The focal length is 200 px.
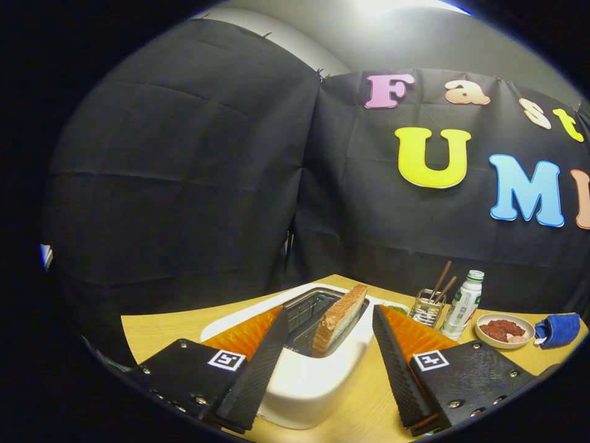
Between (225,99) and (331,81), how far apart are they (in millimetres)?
725

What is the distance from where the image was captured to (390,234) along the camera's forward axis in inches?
26.15

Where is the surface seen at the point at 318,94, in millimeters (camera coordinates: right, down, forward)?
(86, -828, 897)

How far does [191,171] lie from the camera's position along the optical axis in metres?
0.59

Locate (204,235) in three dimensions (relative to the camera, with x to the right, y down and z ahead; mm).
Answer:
(-333, 55, 664)

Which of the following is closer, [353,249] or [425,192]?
[425,192]

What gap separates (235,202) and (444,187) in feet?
2.56

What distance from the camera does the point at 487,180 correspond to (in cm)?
43.4

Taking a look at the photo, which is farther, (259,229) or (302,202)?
(302,202)

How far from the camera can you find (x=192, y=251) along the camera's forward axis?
0.64 meters

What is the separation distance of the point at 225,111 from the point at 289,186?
19.14 inches

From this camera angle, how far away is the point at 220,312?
0.45 meters

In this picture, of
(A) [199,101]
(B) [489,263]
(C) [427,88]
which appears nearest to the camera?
(B) [489,263]

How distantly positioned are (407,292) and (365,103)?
1.02m

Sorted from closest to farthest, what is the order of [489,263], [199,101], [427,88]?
1. [489,263]
2. [199,101]
3. [427,88]

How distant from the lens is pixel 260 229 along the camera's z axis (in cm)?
82.6

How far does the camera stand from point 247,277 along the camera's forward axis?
0.81 meters

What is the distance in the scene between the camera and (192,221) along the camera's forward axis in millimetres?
627

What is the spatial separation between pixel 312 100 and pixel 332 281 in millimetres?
1019

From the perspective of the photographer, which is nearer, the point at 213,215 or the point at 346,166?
the point at 213,215

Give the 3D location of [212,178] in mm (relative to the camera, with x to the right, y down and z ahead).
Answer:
(-300, -174, 652)

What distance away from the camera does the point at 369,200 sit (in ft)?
2.40

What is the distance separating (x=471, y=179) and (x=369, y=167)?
1.391ft
